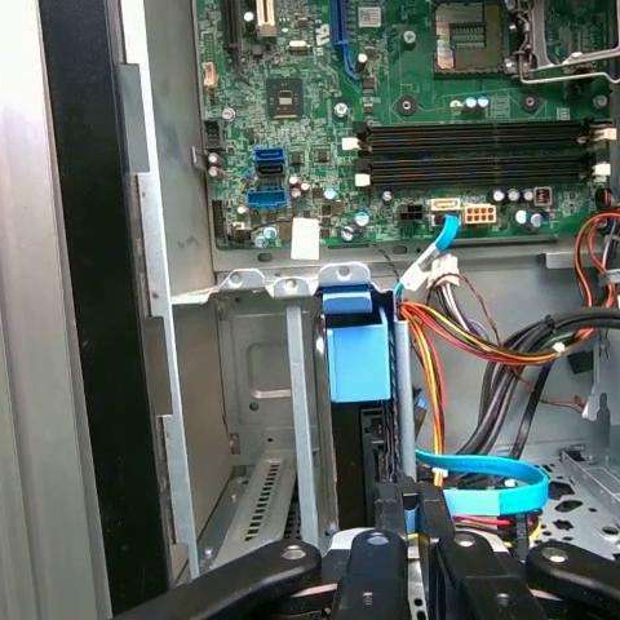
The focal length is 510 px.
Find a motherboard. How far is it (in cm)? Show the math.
Location: (375, 119)
Opposite edges: (203, 124), (606, 124)
Apparent size = 606 - 203 = 403 px
Real size ≈ 24.4 cm
Depth = focal length * real size / apparent size = 510 * 24.4 / 403 = 30.9 cm
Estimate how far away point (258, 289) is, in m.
0.18
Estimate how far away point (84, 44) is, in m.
0.15
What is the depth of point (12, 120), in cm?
32.0
